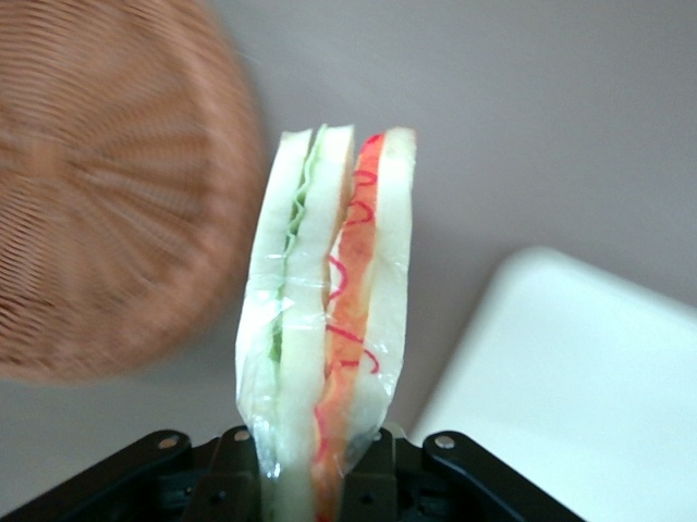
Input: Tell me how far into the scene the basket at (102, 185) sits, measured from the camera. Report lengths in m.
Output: Roughly 0.292 meters.
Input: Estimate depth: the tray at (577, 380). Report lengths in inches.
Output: Roughly 13.5 inches from the viewpoint.
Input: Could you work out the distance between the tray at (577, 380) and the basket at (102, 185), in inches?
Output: Best guess: 15.4 inches.
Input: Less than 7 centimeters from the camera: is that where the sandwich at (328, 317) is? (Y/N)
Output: N.
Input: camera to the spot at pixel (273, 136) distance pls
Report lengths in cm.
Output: About 29.1 centimeters.
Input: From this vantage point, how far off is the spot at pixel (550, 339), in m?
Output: 0.333 meters.
